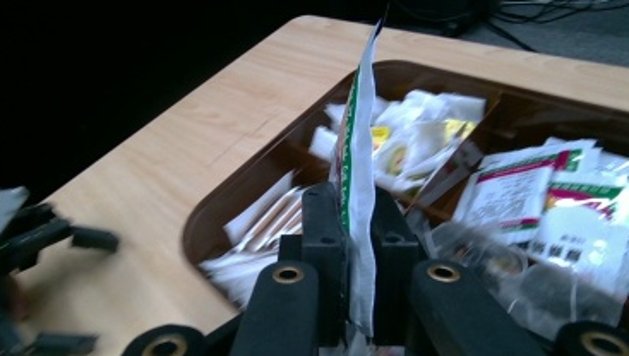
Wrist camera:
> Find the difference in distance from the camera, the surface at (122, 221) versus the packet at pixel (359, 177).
roughly 295 mm
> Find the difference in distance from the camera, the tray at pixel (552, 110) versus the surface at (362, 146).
roughly 188 mm
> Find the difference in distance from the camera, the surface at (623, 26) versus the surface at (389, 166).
roughly 1240 mm
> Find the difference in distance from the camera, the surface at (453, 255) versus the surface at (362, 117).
roughly 124 mm
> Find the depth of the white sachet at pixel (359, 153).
roughly 86 mm
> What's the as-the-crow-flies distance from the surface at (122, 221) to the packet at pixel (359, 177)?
roughly 363 mm
